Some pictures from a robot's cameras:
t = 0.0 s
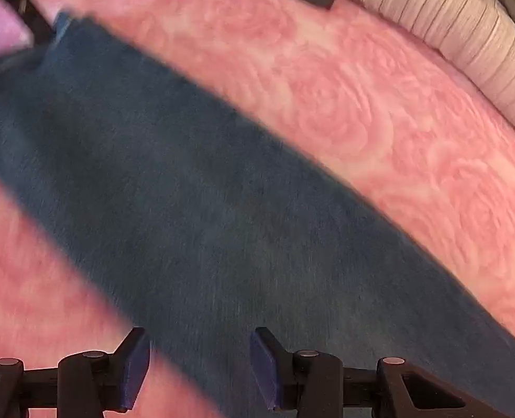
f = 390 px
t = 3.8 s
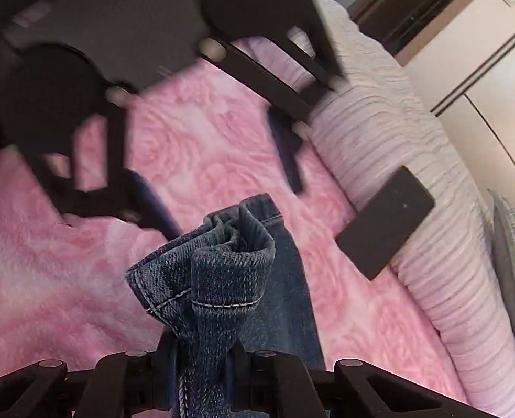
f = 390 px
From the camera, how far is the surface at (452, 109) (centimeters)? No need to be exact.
172 cm.
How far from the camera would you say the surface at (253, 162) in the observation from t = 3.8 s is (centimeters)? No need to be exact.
49 cm.
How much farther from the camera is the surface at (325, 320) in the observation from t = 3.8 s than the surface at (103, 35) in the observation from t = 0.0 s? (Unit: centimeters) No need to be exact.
8 cm.
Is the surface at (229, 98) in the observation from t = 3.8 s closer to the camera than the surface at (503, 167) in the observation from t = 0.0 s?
No.
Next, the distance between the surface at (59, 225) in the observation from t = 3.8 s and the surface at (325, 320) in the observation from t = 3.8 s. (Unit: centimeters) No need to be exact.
28 cm.
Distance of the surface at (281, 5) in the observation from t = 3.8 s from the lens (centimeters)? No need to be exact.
18 cm.
